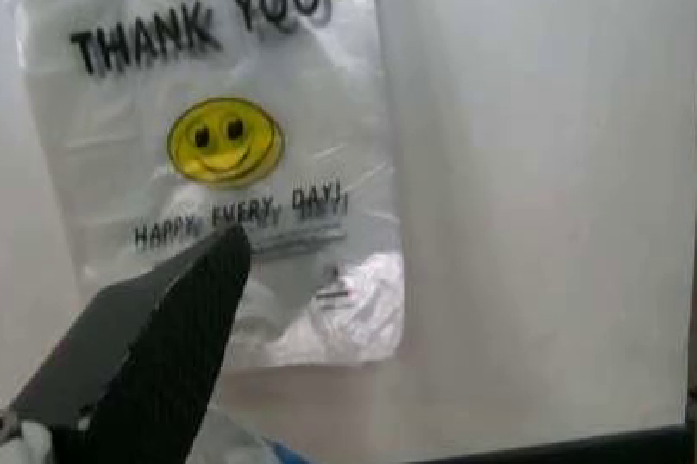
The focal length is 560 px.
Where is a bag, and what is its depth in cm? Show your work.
Location: (204, 61)
Edges: (38, 128), (384, 87)
Size in pixels = √((384 - 38)² + (128 - 87)²) = 348 px
Real size ≈ 33.2 cm
Depth = focal length · real size / size in pixels = 560 · 33.2 / 348 = 53.4 cm
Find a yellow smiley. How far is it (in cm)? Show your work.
Location: (226, 142)
Edges: (168, 142), (283, 142)
Size in pixels = 283 - 168 = 115 px
Real size ≈ 11.4 cm
Depth = focal length · real size / size in pixels = 560 · 11.4 / 115 = 55.5 cm
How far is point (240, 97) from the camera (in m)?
0.524
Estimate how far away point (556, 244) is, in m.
0.623
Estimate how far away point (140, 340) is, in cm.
8.2
